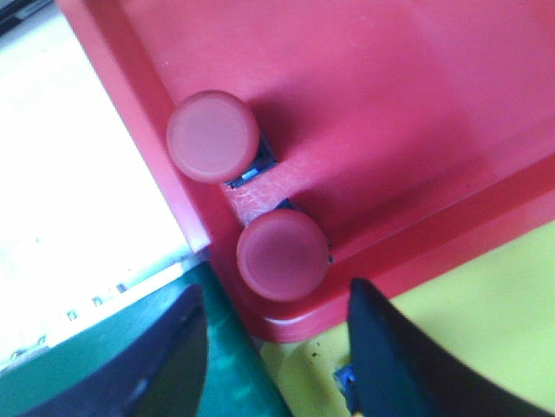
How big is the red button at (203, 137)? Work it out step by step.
True size ≈ 3.8 cm
Opposite edges: (166, 137), (258, 137)
Size in pixels = 258 − 166 = 92 px
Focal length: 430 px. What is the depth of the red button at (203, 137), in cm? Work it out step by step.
Distance from the camera = focal length × true size / size in pixels = 430 × 3.8 / 92 = 17.8 cm
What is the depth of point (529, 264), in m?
0.238
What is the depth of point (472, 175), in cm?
23.9
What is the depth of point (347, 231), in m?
0.246
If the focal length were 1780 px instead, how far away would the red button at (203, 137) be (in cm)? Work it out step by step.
Distance from the camera = focal length × true size / size in pixels = 1780 × 3.8 / 92 = 73.5 cm
